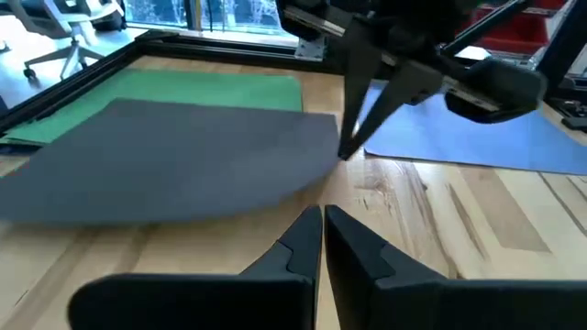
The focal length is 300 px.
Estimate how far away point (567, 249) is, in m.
0.26
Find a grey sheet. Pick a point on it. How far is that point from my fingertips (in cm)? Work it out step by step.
Where the fingertips would meet: pixel (323, 219), depth ≈ 11.0 cm
Grey sheet: pixel (174, 160), depth ≈ 30.7 cm
Ahead = object depth - fingertip depth = 30.7 - 11.0 = 19.7 cm
Right of the fingertips ≈ -13.6 cm
Down from the fingertips ≈ -2.6 cm
Total distance = √(ahead² + right² + down²) = √(19.7² + (-13.6)² + (-2.6)²) = 24.1 cm
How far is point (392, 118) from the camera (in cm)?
42.6
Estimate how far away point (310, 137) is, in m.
0.37
